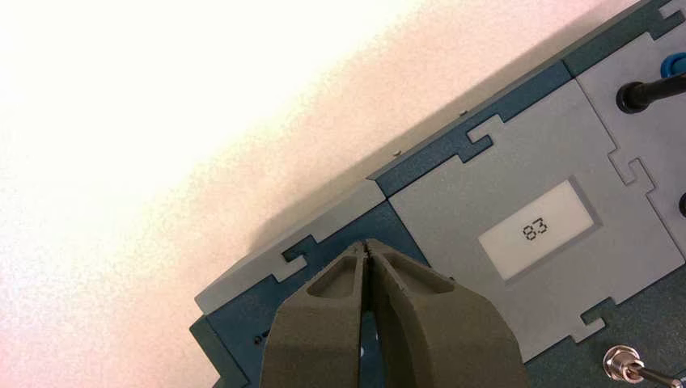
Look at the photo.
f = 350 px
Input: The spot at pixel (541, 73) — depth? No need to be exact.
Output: 15 cm
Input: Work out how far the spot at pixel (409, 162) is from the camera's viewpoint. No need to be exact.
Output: 16 cm
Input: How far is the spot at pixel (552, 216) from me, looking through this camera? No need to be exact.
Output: 16 cm
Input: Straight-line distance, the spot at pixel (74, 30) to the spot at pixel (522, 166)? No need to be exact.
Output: 26 cm
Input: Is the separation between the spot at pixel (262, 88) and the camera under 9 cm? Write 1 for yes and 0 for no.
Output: 0
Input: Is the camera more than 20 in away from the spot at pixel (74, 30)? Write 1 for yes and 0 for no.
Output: 0
